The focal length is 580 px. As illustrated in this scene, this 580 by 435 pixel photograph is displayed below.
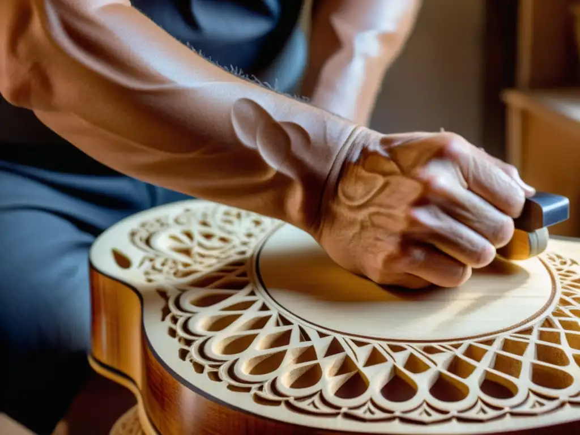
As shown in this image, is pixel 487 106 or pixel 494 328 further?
pixel 487 106

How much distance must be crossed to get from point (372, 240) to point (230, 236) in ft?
0.75

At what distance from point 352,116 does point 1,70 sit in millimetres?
447

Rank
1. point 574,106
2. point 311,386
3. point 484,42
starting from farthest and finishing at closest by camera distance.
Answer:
point 484,42 → point 574,106 → point 311,386

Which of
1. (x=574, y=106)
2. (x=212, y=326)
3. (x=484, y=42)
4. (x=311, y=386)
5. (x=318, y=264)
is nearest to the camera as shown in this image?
(x=311, y=386)

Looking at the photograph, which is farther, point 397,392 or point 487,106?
point 487,106

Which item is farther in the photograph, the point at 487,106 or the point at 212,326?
the point at 487,106

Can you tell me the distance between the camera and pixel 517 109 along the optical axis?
4.48ft

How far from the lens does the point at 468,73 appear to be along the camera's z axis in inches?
58.8

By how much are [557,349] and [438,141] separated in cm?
18

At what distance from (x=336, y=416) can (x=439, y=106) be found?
1.29m

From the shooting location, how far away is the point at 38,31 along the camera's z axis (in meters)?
0.50

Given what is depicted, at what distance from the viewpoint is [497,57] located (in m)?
1.46

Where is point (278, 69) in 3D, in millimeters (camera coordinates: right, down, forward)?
(-19, -237, 922)

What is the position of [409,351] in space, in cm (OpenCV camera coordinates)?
(9, 10, 42)

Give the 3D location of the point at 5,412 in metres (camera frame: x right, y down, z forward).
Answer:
(-0.35, 0.24, 0.71)

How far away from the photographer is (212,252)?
63 centimetres

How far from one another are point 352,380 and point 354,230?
0.45ft

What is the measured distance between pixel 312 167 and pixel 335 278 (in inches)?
4.3

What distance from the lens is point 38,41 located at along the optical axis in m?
0.50

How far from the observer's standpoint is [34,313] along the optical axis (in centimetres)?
69

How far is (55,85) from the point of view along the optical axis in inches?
20.1

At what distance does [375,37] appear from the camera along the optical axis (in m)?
0.86
